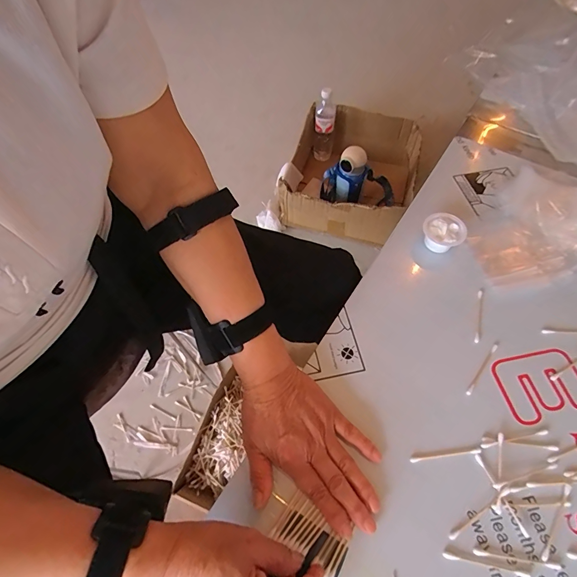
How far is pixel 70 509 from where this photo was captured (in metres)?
0.256

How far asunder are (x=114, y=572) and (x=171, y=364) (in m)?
0.635

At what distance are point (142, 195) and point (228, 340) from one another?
5.82 inches

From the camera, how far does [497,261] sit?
1.488 ft

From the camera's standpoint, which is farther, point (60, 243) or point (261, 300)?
point (261, 300)

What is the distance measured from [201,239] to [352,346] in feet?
0.693

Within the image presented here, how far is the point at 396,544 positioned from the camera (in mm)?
320

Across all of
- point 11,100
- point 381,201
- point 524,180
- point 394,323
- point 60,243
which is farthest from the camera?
point 381,201

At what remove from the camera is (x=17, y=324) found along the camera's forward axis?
206mm

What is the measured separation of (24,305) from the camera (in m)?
0.206

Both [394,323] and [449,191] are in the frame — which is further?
[449,191]

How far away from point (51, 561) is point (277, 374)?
0.684 ft

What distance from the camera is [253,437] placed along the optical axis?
340 mm

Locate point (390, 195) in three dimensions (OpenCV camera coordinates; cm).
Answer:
(30.9, -28.3, 108.1)

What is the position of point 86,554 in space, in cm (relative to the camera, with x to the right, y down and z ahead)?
(-13.5, 17.8, 23.8)

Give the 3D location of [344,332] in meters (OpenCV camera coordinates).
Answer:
(0.067, 0.052, 0.422)

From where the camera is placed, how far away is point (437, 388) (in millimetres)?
384

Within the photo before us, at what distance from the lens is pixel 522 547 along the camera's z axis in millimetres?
315

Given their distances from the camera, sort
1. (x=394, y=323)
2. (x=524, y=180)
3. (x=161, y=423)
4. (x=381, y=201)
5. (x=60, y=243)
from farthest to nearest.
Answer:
1. (x=381, y=201)
2. (x=161, y=423)
3. (x=524, y=180)
4. (x=394, y=323)
5. (x=60, y=243)

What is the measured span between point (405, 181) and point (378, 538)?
3.228 feet

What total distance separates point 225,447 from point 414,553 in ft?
1.512

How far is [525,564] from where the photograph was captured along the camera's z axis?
0.309 meters

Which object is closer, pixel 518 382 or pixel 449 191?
pixel 518 382
